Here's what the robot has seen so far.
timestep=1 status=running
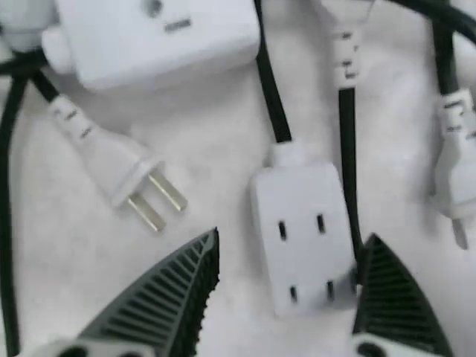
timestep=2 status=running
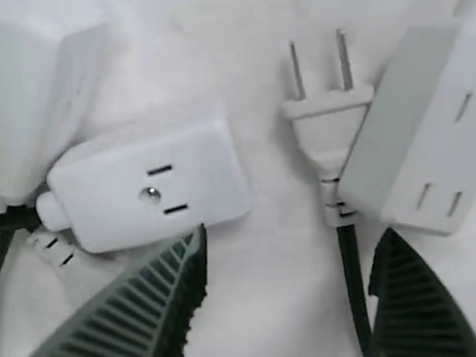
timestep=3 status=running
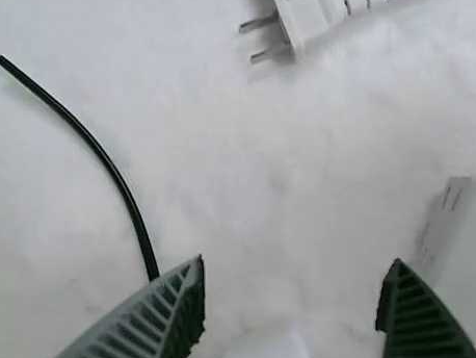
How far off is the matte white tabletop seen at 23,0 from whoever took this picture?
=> about 6.6 inches
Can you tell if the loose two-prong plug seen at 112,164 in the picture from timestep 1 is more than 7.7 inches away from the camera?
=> no
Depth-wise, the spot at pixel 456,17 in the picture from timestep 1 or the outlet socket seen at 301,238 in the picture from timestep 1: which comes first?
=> the spot at pixel 456,17 in the picture from timestep 1
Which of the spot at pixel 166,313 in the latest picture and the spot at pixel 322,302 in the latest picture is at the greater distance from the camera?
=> the spot at pixel 322,302 in the latest picture
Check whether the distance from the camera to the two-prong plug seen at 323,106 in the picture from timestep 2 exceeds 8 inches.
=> no
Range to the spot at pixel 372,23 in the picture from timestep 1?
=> about 3.8 inches
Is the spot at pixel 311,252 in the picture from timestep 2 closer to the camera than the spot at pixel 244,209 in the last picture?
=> yes
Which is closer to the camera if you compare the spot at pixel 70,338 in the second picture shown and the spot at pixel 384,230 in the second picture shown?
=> the spot at pixel 70,338 in the second picture shown
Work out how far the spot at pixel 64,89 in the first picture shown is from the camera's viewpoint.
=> about 4.1 inches
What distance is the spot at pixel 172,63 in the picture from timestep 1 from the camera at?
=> about 3.7 inches
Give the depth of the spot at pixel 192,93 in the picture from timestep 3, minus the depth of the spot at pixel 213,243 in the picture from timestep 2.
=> 1.3 inches
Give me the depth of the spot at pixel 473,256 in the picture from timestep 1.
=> about 4.9 inches
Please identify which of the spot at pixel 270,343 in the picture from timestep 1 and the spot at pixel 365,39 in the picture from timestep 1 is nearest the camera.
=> the spot at pixel 365,39 in the picture from timestep 1
